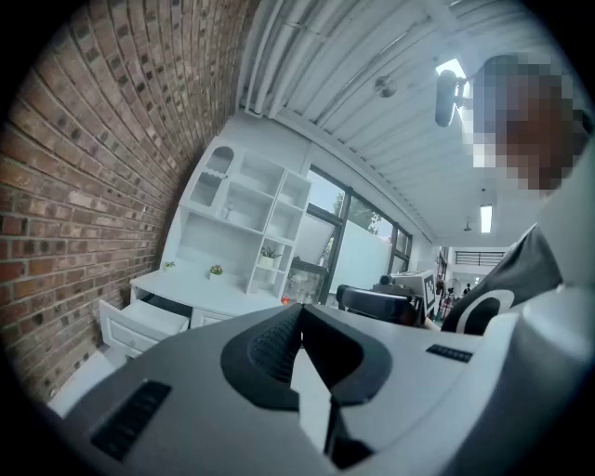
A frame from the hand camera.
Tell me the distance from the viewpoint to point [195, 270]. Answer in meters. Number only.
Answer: 1.090
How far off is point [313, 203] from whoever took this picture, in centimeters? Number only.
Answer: 217.9
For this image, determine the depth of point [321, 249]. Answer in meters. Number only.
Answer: 2.227
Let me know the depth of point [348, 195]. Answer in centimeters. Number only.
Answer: 245.1
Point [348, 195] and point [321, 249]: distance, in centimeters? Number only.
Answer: 113.1
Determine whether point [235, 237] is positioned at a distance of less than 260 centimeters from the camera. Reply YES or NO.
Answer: YES
